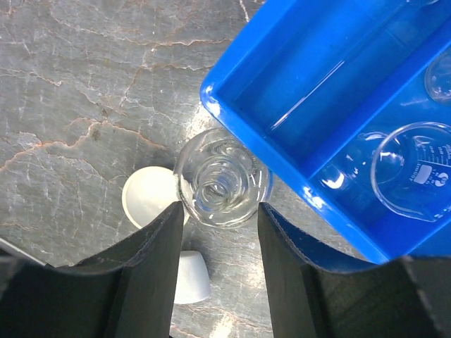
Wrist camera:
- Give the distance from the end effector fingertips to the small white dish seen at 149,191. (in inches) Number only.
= 4.9
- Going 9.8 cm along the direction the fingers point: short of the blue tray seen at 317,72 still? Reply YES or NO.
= YES
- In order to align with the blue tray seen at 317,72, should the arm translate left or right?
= right
